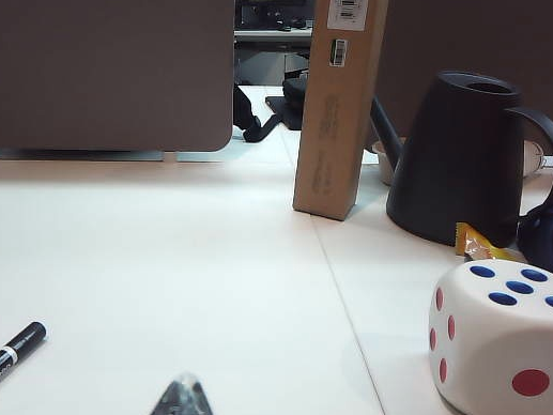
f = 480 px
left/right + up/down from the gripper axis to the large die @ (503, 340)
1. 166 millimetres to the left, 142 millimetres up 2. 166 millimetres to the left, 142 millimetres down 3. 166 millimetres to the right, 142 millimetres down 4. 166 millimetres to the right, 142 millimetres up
3
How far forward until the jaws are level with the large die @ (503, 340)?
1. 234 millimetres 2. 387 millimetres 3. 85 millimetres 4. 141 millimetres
4
